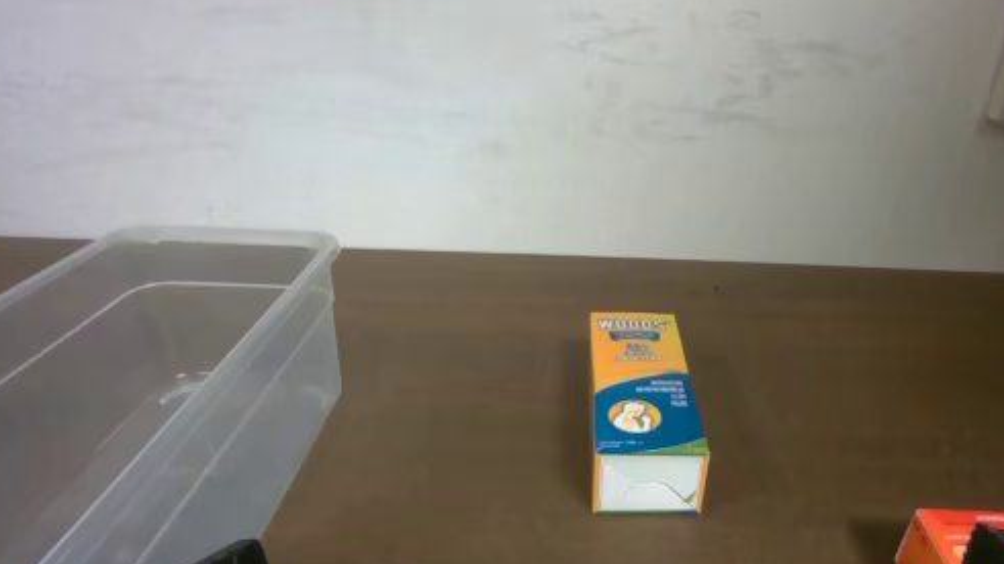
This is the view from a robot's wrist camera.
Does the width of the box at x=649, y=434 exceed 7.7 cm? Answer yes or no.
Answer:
No
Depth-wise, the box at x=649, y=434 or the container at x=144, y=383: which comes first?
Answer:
box
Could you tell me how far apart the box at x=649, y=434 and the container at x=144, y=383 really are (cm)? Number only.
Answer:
31.1
